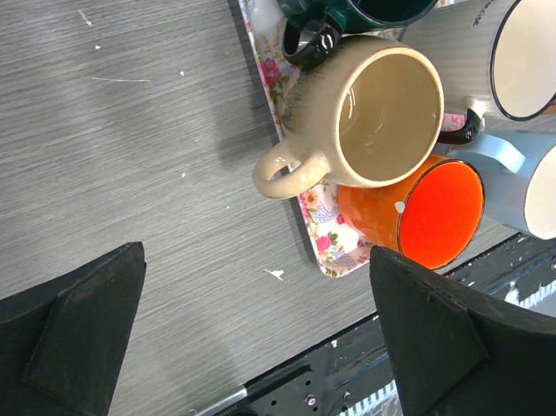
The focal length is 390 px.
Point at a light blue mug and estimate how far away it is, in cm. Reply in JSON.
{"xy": [535, 167], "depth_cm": 27.4}
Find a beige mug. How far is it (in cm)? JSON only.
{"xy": [363, 104], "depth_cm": 29.4}
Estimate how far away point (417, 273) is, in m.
0.108
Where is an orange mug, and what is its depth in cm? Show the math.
Pixel: (418, 215)
Opposite edges: (366, 235), (483, 195)
Apparent span = sqrt((483 - 366)^2 + (235 - 195)^2) = 124 px
Real span ≈ 9.4 cm
Distance from the camera = focal length * real span / apparent span = 390 * 9.4 / 124 = 29.6 cm
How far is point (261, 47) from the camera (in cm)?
28.4
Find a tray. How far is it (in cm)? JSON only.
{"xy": [342, 246], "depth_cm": 36.8}
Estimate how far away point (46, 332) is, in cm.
8.3
